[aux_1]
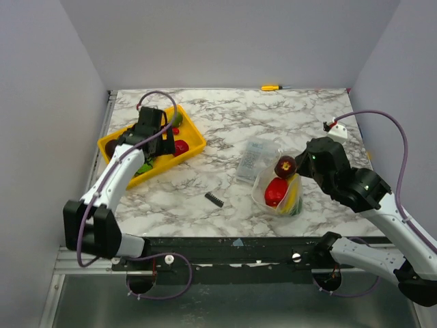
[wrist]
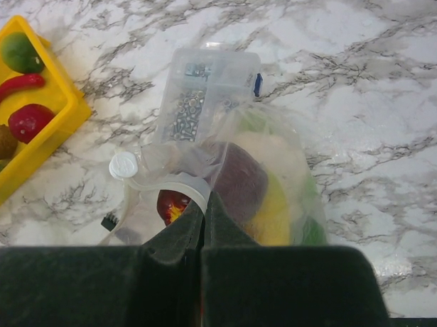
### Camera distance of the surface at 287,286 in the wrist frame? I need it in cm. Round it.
3cm.

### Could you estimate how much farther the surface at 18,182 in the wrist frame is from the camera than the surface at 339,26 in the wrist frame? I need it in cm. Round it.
13cm.

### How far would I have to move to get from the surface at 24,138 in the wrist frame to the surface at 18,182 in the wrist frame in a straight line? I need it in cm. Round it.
11cm.

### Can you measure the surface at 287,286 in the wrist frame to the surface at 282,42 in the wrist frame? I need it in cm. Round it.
44cm.

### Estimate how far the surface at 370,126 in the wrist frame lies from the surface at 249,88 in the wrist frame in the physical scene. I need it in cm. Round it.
17cm.

